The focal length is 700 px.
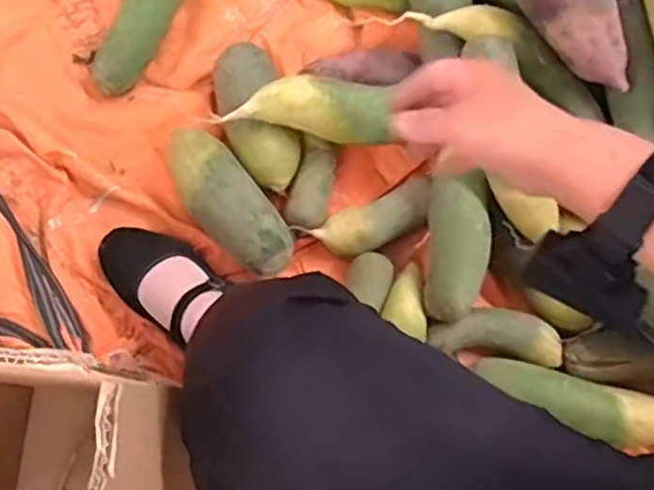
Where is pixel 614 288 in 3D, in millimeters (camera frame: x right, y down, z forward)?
(162, 26, 418)

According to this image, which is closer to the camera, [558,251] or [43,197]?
[558,251]

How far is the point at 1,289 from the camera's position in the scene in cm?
74.3

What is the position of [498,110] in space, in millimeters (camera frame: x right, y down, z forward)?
(98, -77, 427)

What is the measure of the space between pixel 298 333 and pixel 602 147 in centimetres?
19.9

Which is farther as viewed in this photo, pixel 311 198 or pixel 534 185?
pixel 311 198

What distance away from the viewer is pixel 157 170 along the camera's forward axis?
2.662 ft

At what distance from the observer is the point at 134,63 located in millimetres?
825

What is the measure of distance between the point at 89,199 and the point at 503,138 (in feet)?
1.74

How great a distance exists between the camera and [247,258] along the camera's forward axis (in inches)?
28.74

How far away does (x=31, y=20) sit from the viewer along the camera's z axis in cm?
84.8

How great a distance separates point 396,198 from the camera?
2.506 ft

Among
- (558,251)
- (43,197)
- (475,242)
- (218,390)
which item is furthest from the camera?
(43,197)

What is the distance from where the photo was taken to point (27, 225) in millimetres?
775

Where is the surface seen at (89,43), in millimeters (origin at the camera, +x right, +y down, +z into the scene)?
(-288, -242, 844)

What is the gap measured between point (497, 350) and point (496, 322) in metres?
0.03

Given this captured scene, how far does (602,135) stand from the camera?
40.7cm

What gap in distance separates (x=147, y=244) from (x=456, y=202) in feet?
1.09

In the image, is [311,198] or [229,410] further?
[311,198]

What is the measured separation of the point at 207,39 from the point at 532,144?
1.734ft

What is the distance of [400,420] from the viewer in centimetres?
35.8

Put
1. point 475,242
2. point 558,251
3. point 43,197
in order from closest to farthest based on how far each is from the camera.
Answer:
point 558,251
point 475,242
point 43,197

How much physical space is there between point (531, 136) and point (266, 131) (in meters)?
0.39
